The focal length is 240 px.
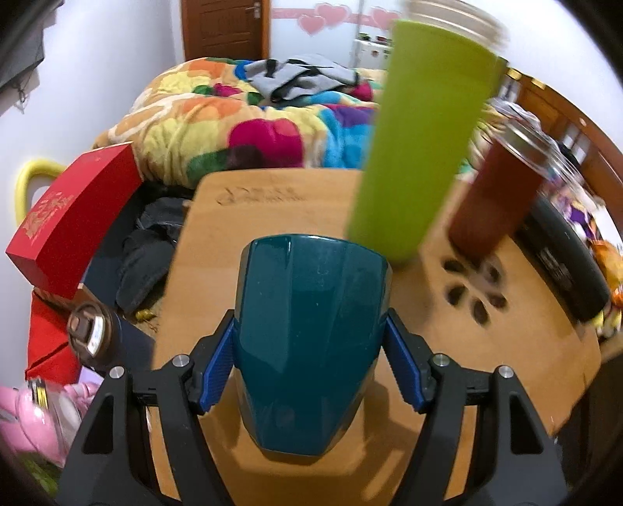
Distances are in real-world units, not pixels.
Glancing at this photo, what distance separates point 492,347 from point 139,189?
1.939 ft

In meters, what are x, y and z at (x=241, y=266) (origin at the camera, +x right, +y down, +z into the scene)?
(-0.030, 0.006, 0.098)

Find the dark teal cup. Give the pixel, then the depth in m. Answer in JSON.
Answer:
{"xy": [312, 343], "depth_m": 0.077}

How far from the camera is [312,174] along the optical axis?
25.2cm

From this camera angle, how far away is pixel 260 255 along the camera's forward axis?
0.09 metres

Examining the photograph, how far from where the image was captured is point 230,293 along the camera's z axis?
6.38 inches

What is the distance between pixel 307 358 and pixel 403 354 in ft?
0.12

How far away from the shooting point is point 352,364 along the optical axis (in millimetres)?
81

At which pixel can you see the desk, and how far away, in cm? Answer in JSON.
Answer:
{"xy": [273, 202], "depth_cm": 22.0}

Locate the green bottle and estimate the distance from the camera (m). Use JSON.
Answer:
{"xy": [425, 140], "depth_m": 0.099}

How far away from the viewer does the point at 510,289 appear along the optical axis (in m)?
0.17

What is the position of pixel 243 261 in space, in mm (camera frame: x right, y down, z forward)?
(-29, 4, 97)

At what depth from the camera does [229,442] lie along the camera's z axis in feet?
0.33

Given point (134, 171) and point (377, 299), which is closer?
point (377, 299)

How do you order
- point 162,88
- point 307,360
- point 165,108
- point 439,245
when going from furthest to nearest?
point 162,88 → point 165,108 → point 439,245 → point 307,360

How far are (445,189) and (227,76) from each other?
0.93 m

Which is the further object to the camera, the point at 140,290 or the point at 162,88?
the point at 162,88

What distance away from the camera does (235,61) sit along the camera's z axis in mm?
706

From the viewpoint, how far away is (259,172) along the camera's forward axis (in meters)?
0.25

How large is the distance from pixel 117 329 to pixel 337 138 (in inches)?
17.89
